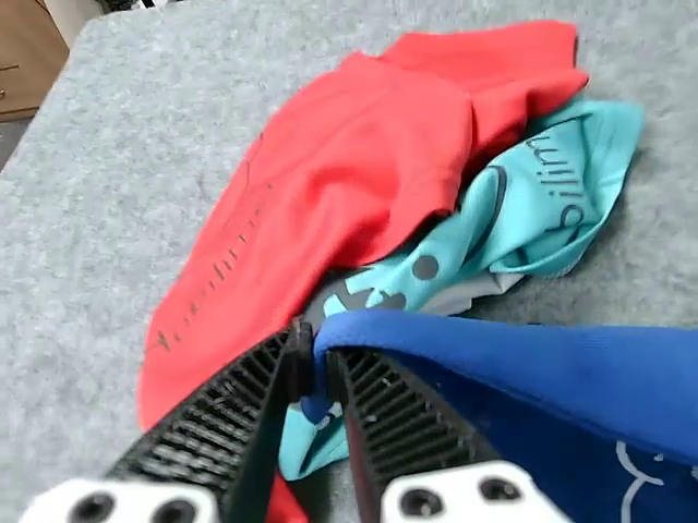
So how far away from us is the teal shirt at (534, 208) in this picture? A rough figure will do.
Around 18cm
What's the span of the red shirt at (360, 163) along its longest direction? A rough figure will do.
Around 24cm
